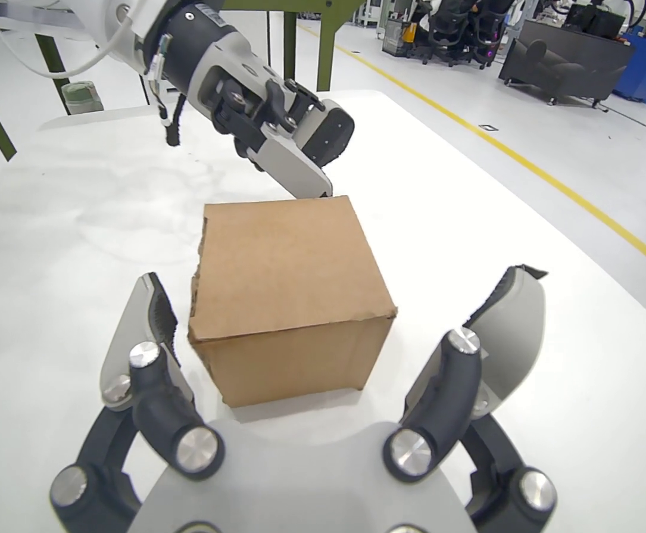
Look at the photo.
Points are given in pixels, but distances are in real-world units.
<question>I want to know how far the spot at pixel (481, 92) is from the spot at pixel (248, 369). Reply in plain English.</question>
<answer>Around 363.5 centimeters.</answer>
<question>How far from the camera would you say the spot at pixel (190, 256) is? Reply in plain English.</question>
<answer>Around 23.4 centimeters.</answer>
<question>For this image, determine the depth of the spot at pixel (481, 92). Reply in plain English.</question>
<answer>The spot at pixel (481, 92) sits about 279.9 centimeters away.</answer>
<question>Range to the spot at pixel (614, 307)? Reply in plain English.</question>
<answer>Close to 21.7 centimeters.</answer>
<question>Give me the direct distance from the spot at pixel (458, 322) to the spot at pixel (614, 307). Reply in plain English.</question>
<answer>13.6 centimeters or so.</answer>
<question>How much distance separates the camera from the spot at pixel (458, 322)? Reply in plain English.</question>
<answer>I'd say 20.4 centimeters.</answer>
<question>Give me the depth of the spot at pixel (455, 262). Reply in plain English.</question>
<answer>24.2 centimeters.</answer>
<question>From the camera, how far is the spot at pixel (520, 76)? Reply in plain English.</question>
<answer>Somewhere near 291.5 centimeters.</answer>
